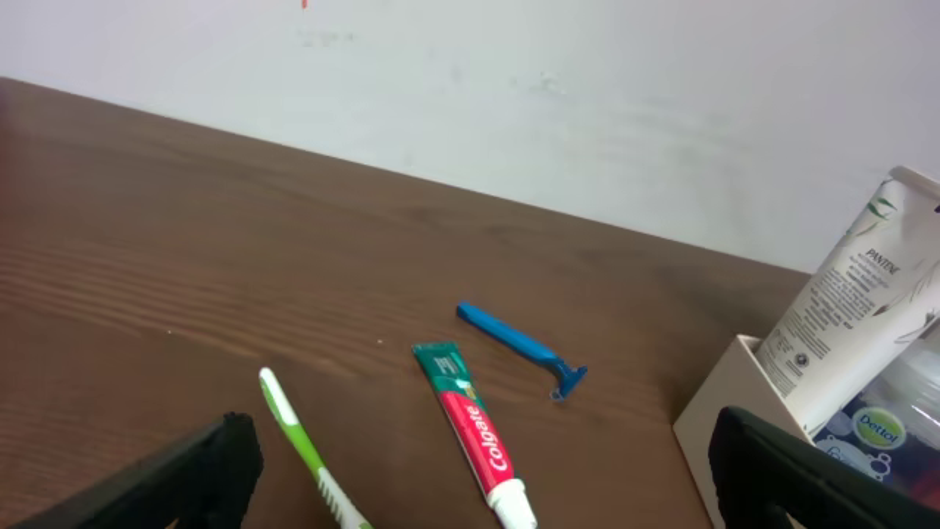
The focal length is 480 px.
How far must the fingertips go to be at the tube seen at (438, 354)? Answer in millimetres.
242 mm

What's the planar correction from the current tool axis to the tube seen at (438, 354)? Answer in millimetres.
25 mm left; 131 mm down

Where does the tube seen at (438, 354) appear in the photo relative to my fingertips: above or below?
above

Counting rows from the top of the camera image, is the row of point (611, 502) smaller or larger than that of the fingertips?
larger

